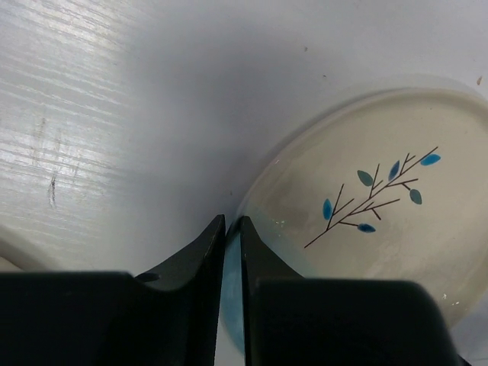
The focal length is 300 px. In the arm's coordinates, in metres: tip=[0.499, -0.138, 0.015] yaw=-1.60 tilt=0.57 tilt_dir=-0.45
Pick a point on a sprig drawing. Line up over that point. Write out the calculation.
Sprig drawing: at (399, 169)
Where the gripper would land: (227, 213)
Error right in the picture ≈ 0.097 m
Error up in the picture ≈ 0.019 m
Picture right, in the arm's axes = (cos(yaw), sin(yaw)) = (cos(-1.60), sin(-1.60)) = (-0.029, -1.000)
Picture up, in the arm's axes = (-sin(yaw), cos(yaw)) = (1.000, -0.029)
Move = error right * picture right + error up * picture up = 0.097 * (-0.029, -1.000) + 0.019 * (1.000, -0.029) = (0.016, -0.098) m
Target = tip + move = (0.499, -0.138) + (0.016, -0.098) = (0.515, -0.236) m
Distance to move = sqrt(0.016^2 + (-0.098)^2) = 0.099 m
Lined up already (within 0.02 m)? 0.099 >= 0.02, so no
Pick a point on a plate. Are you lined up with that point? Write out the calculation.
Plate: at (375, 194)
Where the gripper would land: (227, 213)
Error right in the picture ≈ 0.085 m
Error up in the picture ≈ 0.004 m
Picture right, in the arm's axes = (cos(yaw), sin(yaw)) = (cos(-1.60), sin(-1.60)) = (-0.029, -1.000)
Picture up, in the arm's axes = (-sin(yaw), cos(yaw)) = (1.000, -0.029)
Move = error right * picture right + error up * picture up = 0.085 * (-0.029, -1.000) + 0.004 * (1.000, -0.029) = (0.002, -0.085) m
Target = tip + move = (0.499, -0.138) + (0.002, -0.085) = (0.501, -0.223) m
Distance to move = sqrt(0.002^2 + (-0.085)^2) = 0.085 m
Lined up (within 0.02 m)? 0.085 >= 0.02, so no
